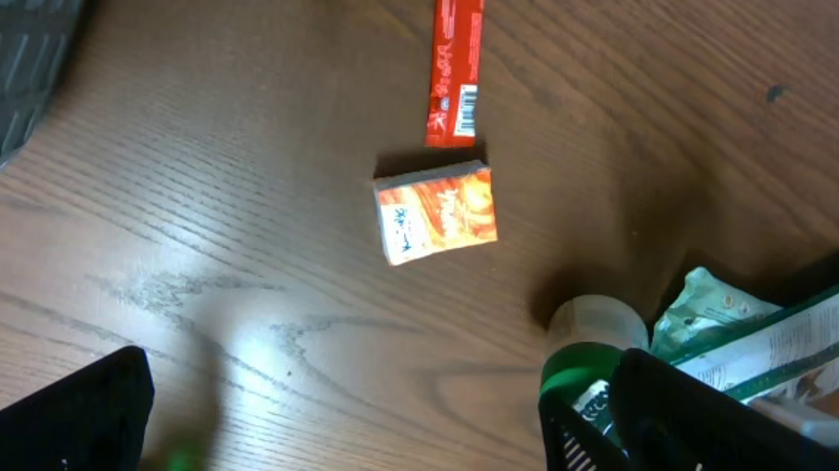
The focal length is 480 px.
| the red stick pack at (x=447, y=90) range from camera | 0.298 m. |
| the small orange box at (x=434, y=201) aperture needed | 0.052 m. |
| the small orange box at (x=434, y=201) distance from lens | 0.294 m. |
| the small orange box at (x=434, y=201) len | 0.073 m. |
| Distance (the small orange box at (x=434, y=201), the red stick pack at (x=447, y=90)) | 0.070 m. |
